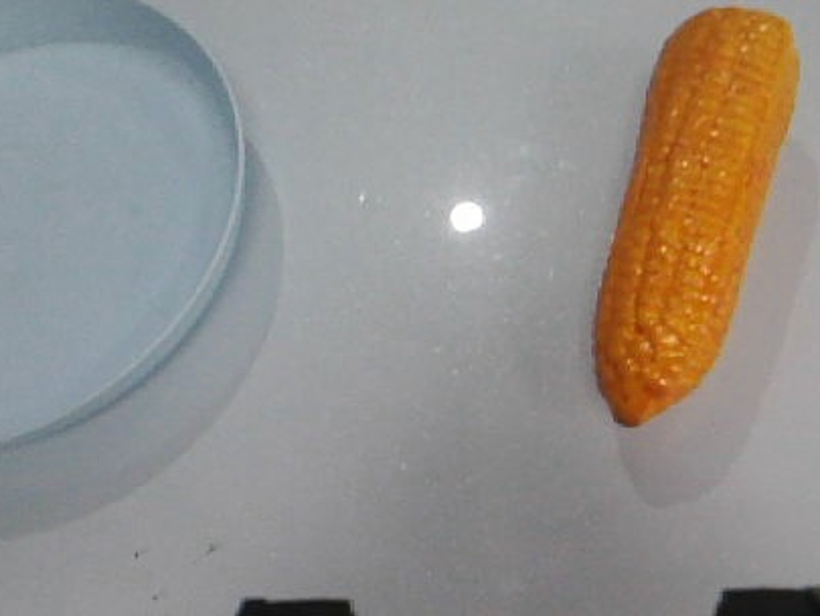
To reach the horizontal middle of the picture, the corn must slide left.
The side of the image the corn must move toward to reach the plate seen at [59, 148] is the left.
